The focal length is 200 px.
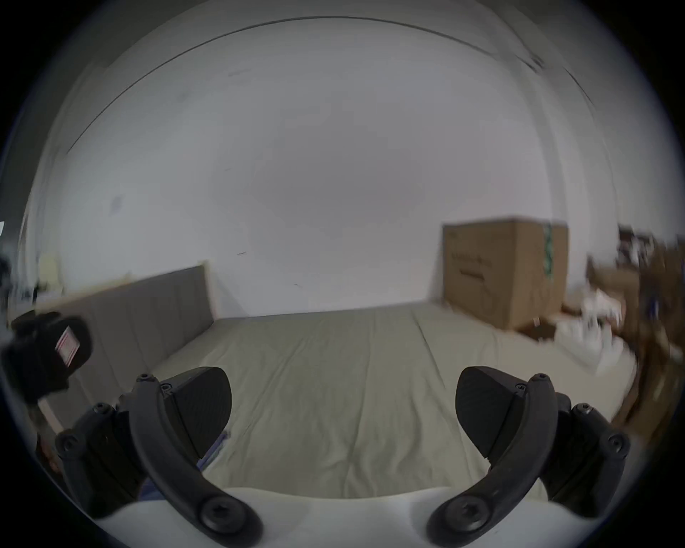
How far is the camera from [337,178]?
3.614 ft

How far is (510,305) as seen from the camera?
2.149 ft

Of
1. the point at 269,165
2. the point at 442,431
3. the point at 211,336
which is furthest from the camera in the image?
the point at 269,165

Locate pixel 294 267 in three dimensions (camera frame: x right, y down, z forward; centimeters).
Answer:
(-28.0, -4.2, 117.2)

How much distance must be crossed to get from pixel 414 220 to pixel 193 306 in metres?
1.383

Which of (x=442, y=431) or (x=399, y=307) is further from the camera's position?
(x=399, y=307)

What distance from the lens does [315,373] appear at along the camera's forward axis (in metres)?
0.592

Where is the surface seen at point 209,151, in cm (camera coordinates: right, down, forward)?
(-89.6, -83.0, 101.5)

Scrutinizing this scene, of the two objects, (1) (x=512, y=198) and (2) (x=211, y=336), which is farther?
(1) (x=512, y=198)

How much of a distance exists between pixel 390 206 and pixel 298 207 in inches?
21.19

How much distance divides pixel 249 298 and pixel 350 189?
906 mm

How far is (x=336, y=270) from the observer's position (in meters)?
1.189

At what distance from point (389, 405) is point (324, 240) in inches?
36.30

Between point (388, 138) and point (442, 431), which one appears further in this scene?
point (388, 138)

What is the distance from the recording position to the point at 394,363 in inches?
23.77

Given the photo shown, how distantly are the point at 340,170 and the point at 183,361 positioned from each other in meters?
1.272

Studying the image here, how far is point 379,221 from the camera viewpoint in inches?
45.50

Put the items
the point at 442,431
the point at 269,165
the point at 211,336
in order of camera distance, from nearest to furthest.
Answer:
the point at 442,431 < the point at 211,336 < the point at 269,165

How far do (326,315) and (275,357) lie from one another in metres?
0.469

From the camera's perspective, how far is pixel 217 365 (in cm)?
63.4

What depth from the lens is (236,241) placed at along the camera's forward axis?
1.125 meters

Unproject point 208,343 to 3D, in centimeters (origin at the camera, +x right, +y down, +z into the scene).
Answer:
(-66.0, 34.1, 82.6)

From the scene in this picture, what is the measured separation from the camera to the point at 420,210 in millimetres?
1157
